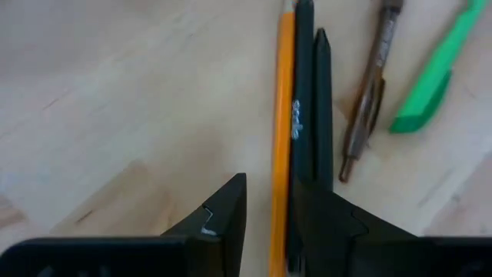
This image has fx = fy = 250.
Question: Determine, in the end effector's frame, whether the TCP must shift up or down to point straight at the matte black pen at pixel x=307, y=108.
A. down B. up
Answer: B

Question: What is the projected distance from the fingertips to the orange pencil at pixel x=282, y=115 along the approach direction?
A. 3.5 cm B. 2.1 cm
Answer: B

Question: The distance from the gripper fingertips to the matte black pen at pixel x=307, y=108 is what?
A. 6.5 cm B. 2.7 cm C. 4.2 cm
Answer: C

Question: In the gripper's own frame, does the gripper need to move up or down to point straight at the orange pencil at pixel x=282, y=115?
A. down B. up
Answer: B

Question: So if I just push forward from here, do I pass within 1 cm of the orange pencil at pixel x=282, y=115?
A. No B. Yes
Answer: A

